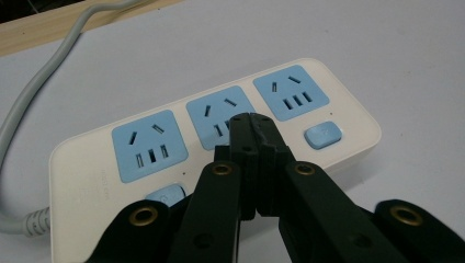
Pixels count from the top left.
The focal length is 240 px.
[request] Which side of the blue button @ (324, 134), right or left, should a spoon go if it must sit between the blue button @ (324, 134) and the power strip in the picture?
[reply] left
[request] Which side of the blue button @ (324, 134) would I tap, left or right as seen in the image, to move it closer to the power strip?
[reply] right
